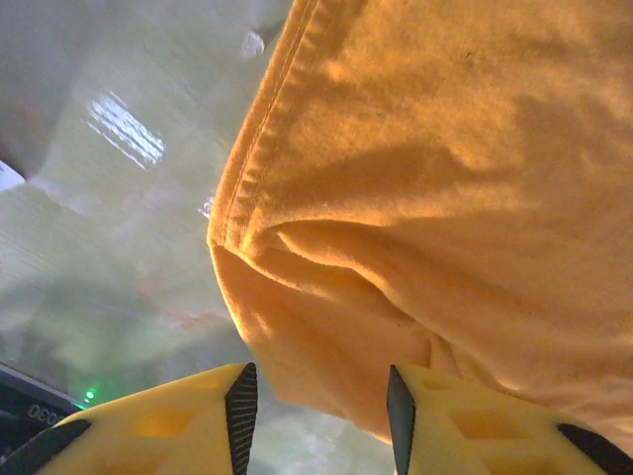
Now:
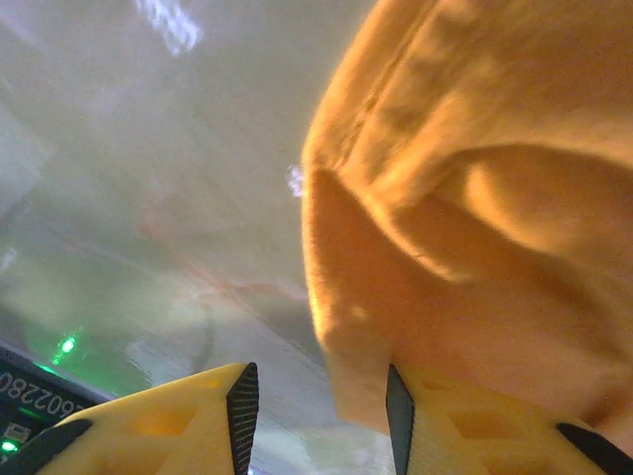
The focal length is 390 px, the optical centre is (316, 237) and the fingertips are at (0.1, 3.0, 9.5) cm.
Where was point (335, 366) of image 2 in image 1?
[262, 358]
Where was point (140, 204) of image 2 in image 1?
[135, 278]
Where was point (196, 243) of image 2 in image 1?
[167, 295]
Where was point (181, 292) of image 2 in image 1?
[163, 328]
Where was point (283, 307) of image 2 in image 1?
[221, 325]
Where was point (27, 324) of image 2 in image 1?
[70, 370]
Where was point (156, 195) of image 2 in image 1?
[143, 273]
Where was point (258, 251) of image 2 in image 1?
[200, 294]
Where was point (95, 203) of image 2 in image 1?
[111, 281]
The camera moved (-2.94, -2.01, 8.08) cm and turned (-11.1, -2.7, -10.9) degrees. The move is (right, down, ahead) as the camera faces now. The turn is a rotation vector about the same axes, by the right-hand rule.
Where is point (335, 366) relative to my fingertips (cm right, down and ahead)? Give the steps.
Same point in image 1: (262, 358)
Lens distortion: small
Corrected for the turn = (262, 358) rotated by (11.1, 2.7, 10.9) degrees = (268, 269)
Disparity in y = 269 - 366 = -97 px
Pixels from centre = 269 - 237 = 32 px
Depth = (focal length * move down - pixels from centre * move ahead) / disparity = (390 * (-2.01) - 32 * 8.08) / (-97) = (-783.9 - 258.56) / (-97) = -1042.46 / (-97) = 10.7 cm
Right of the camera = (x - centre x) * depth / focal length = (335 - 316) * 10.7 / 390 = 0.5 cm
Down from the camera = (y - centre y) * depth / focal length = (366 - 237) * 10.7 / 390 = 3.5 cm
From the fingertips = (right, down, depth) - fingertips = (0.5, 3.5, 10.7) - (0.1, 3.0, 9.5) = (0.4, 0.5, 1.2) cm
Between the fingers? maybe
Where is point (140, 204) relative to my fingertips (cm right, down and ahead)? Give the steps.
Same point in image 1: (135, 278)
Lens distortion: small
Corrected for the turn = (135, 278) rotated by (11.1, 2.7, 10.9) degrees = (158, 170)
Disparity in y = 170 - 204 = -34 px
Pixels from centre = 170 - 237 = -67 px
Depth = (focal length * move down - pixels from centre * move ahead) / disparity = (390 * (-2.01) - (-67) * 8.08) / (-34) = (-783.9 - (-541.36)) / (-34) = -242.54 / (-34) = 7.1 cm
Right of the camera = (x - centre x) * depth / focal length = (140 - 316) * 7.1 / 390 = -3.2 cm
Down from the camera = (y - centre y) * depth / focal length = (204 - 237) * 7.1 / 390 = -0.6 cm
From the fingertips = (right, down, depth) - fingertips = (-3.2, -0.6, 7.1) - (0.1, 3.0, 9.5) = (-3.3, -3.6, -2.4) cm
Between the fingers? no
